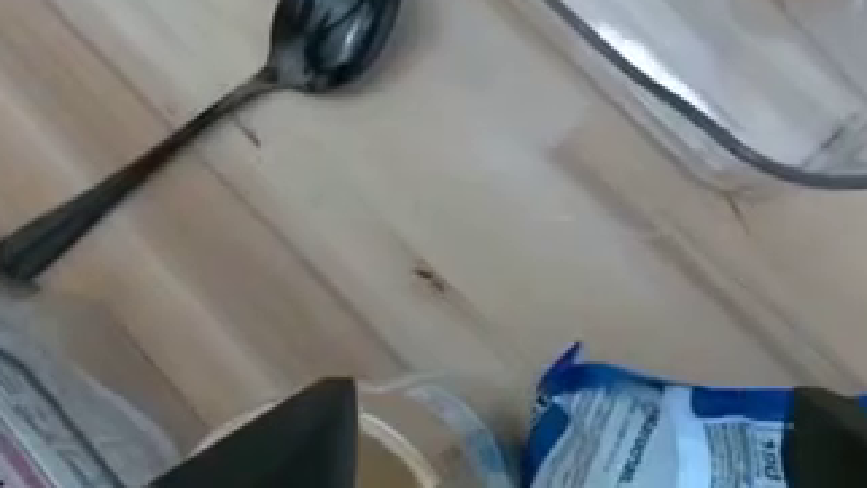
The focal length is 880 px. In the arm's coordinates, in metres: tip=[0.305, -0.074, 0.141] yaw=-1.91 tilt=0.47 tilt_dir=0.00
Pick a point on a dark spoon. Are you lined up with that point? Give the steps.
Dark spoon: pixel (340, 1)
Going straight down, the gripper lands at: (608, 382)
Gap right in the image ≈ -0.078 m
Gap up in the image ≈ 0.110 m
Image right, in the arm's axes = (cos(yaw), sin(yaw)) = (cos(-1.91), sin(-1.91)) = (-0.333, -0.943)
Image up, in the arm's axes = (-sin(yaw), cos(yaw)) = (0.943, -0.333)
Move = gap right * image right + gap up * image up = -0.078 * (-0.333, -0.943) + 0.110 * (0.943, -0.333) = (0.130, 0.037) m
Goal = tip + move = (0.305, -0.074) + (0.130, 0.037) = (0.435, -0.037) m
Length of the move = sqrt(0.130^2 + 0.037^2) = 0.135 m
Lined up (within 0.02 m)? 0.135 >= 0.02, so no
